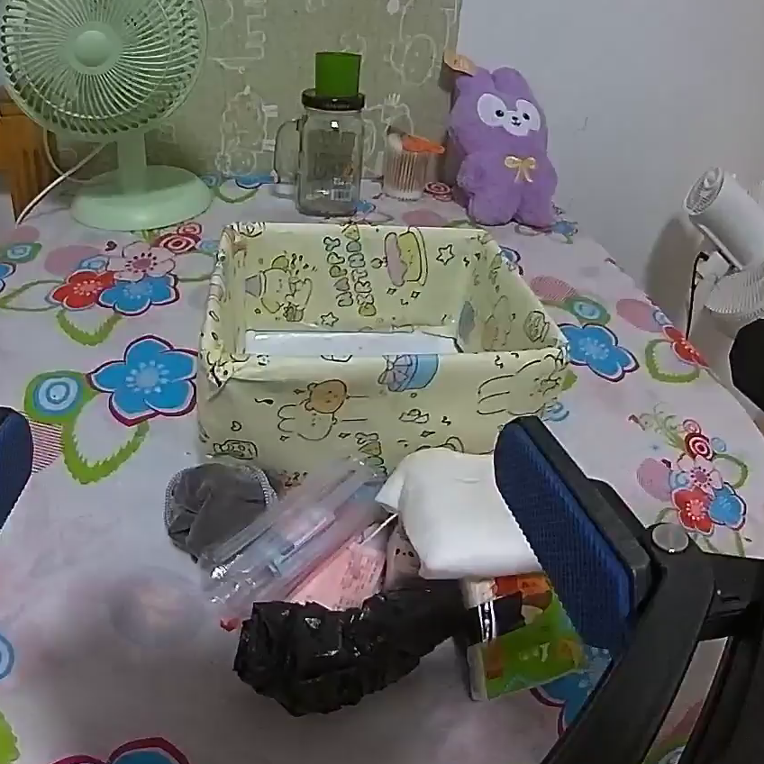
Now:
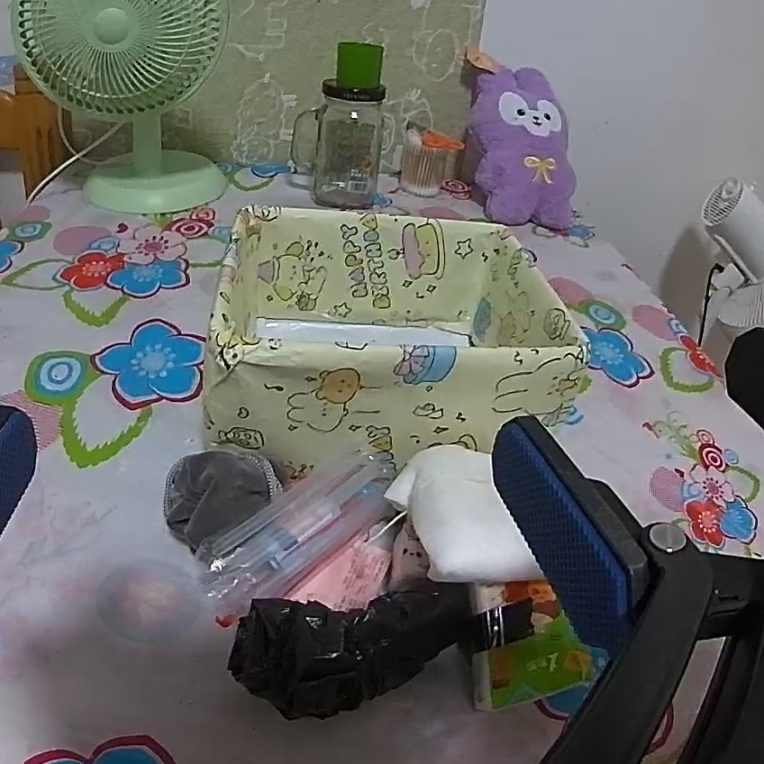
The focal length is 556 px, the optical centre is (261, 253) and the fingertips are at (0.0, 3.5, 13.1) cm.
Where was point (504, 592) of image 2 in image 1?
[494, 586]
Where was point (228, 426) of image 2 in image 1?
[222, 439]
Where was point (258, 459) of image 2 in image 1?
[252, 470]
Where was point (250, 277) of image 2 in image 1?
[237, 293]
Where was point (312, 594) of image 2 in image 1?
[311, 595]
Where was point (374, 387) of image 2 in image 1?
[360, 396]
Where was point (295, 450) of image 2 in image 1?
[288, 459]
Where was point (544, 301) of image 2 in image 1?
[524, 304]
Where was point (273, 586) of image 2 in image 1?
[273, 589]
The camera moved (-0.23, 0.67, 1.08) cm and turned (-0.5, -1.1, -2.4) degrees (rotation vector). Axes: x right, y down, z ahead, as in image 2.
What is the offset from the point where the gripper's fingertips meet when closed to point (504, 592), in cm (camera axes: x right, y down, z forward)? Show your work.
Match in image 1: (494, 586)
Lens distortion: too large to triangulate
Depth ≈ 18.4 cm
Right of the camera ≈ 10.1 cm
Down from the camera ≈ 14.1 cm
From the fingertips = (right, down, depth) - fingertips = (10.1, 14.1, 18.4) - (0.0, 3.5, 13.1) = (10.1, 10.6, 5.3) cm
Between the fingers? no
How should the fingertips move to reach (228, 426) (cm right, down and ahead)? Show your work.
Match in image 1: (222, 439)
Lens distortion: small
Without the rotation = (222, 439) rotated by (0.5, 1.1, 2.4) degrees = (225, 432)
Shift in y = 432 - 426 = 6 px, too small to triangulate
Depth ≈ 26.7 cm
Right of the camera ≈ -1.7 cm
Down from the camera ≈ 8.6 cm
From the fingertips = (right, down, depth) - fingertips = (-1.7, 8.6, 26.7) - (0.0, 3.5, 13.1) = (-1.7, 5.1, 13.6) cm
Between the fingers? no
